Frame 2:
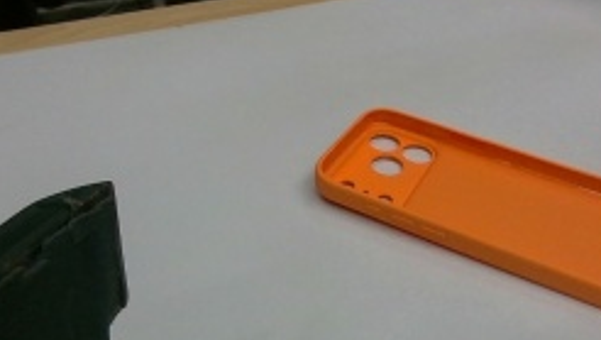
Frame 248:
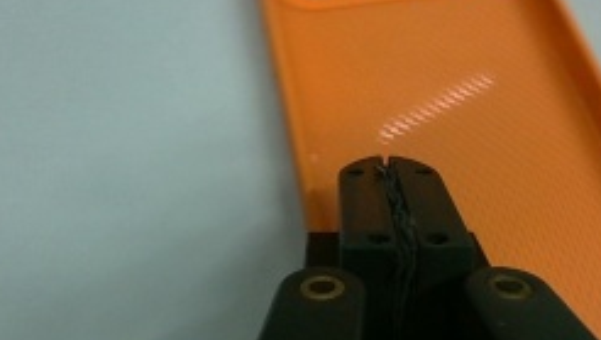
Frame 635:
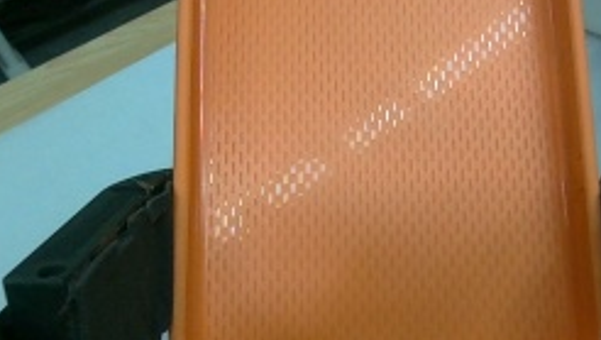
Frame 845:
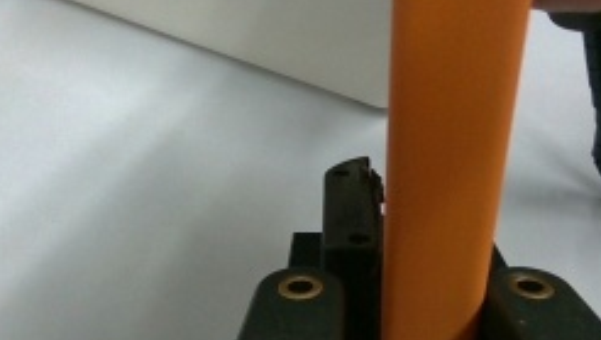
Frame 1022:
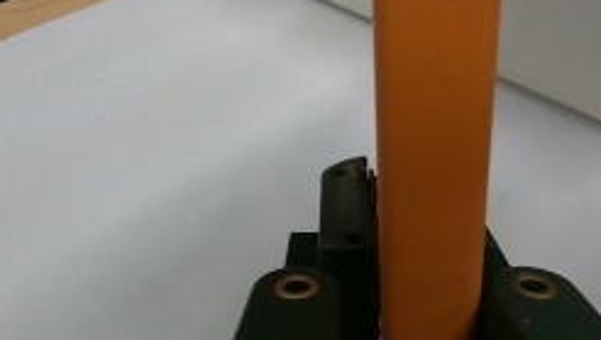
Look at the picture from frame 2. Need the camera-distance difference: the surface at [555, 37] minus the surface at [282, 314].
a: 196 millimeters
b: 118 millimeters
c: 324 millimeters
a: 196 millimeters

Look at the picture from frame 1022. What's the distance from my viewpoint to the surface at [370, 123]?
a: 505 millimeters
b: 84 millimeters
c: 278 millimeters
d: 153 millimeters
c: 278 millimeters

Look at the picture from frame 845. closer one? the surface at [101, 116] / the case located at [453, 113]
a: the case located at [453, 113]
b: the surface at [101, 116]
a: the case located at [453, 113]

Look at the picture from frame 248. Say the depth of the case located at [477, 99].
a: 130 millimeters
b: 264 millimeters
a: 130 millimeters

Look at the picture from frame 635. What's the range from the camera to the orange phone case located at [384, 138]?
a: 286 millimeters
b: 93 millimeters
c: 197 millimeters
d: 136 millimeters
b: 93 millimeters

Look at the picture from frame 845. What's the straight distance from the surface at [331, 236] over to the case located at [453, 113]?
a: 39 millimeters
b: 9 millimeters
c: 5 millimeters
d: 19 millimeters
a: 39 millimeters

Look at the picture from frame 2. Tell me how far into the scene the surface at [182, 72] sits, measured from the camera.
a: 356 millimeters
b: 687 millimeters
a: 356 millimeters

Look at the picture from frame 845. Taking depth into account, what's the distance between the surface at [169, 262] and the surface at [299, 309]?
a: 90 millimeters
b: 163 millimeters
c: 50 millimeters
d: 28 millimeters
b: 163 millimeters

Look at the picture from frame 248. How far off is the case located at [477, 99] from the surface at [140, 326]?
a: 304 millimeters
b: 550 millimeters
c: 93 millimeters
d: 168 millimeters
c: 93 millimeters

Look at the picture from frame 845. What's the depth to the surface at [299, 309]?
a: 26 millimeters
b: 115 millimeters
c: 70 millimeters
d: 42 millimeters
c: 70 millimeters

